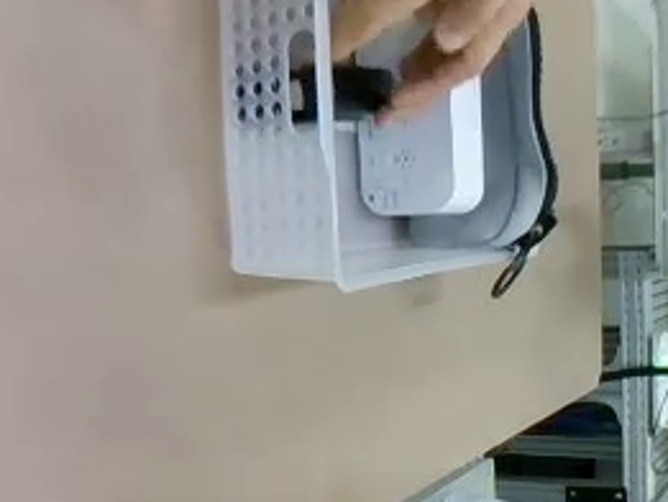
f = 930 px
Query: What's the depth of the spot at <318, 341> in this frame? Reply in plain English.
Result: Somewhere near 22.6 inches.
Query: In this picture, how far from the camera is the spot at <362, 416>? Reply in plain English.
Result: Around 24.2 inches.
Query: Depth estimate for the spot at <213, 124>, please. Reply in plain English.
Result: About 19.5 inches from the camera.
